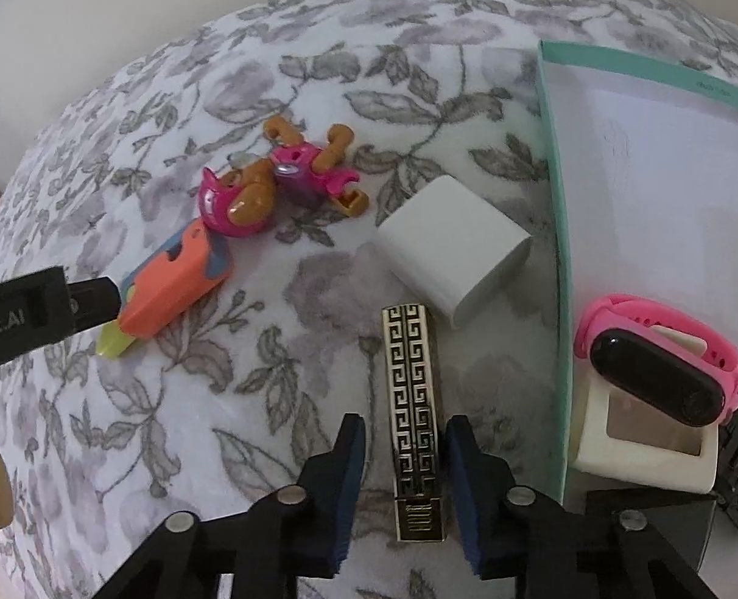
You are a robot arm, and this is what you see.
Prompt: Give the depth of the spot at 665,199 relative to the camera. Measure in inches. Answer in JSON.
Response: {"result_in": 5.1}

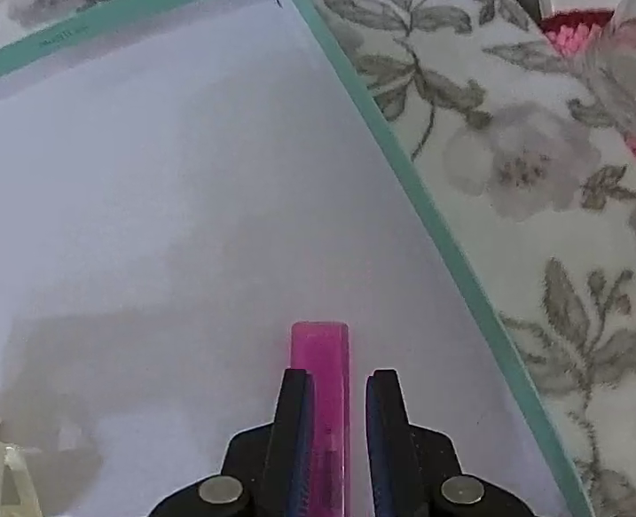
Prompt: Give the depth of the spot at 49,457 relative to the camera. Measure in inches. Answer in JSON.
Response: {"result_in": 6.9}

